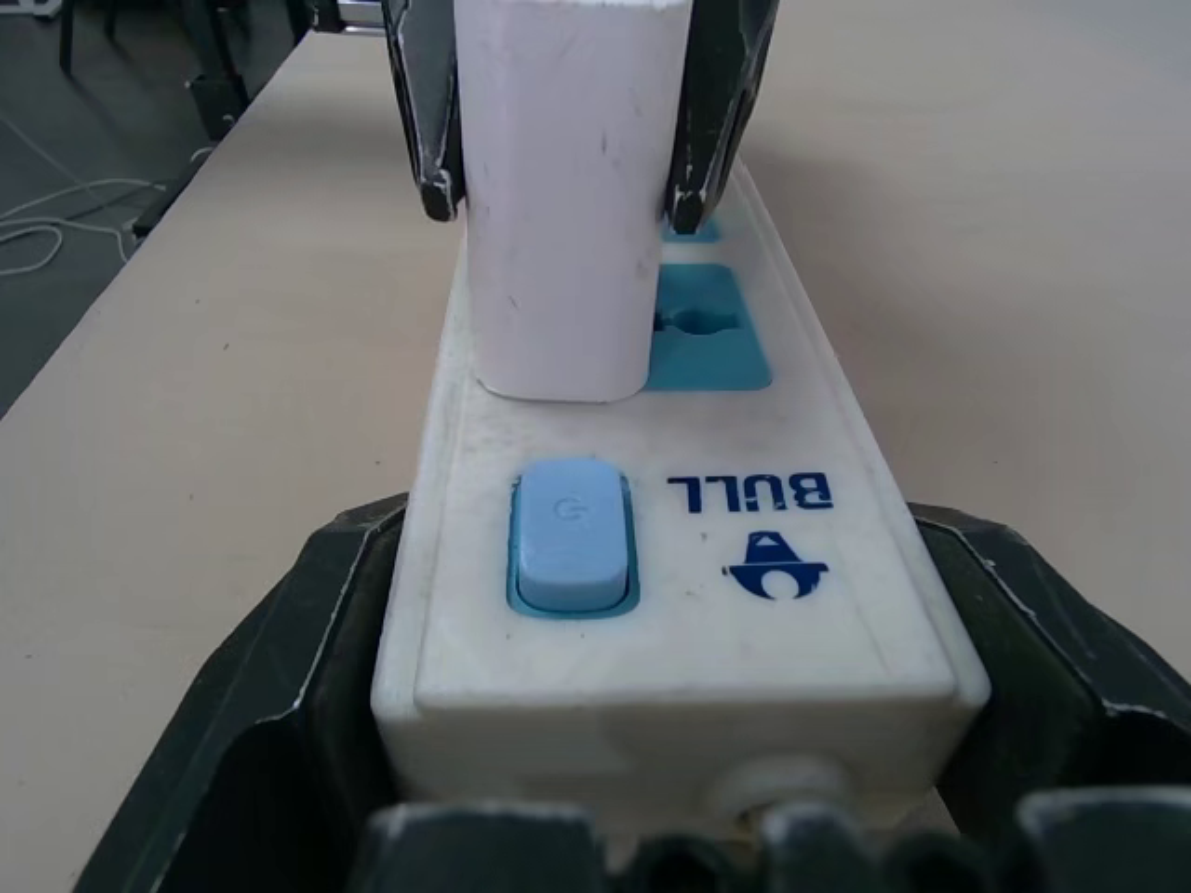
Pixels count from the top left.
Prompt: Planning a pinch grasp on the pale blue switch: how wide is it? No need to be exact.
Response: roughly 1cm

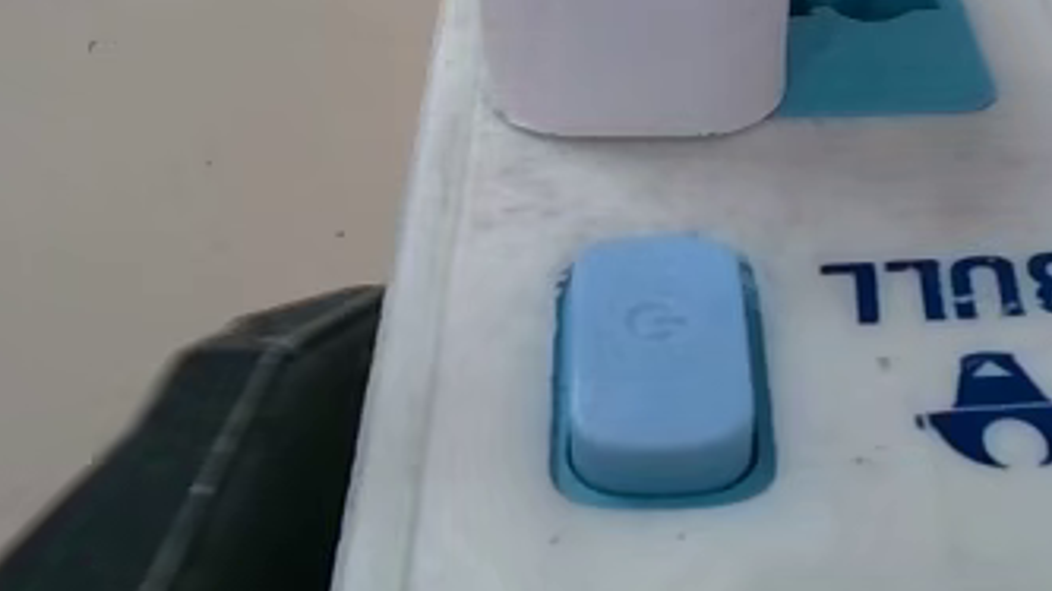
Prompt: Planning a pinch grasp on the blue switch at <658, 399>: how wide is it? No need to be exact.
Response: roughly 1cm

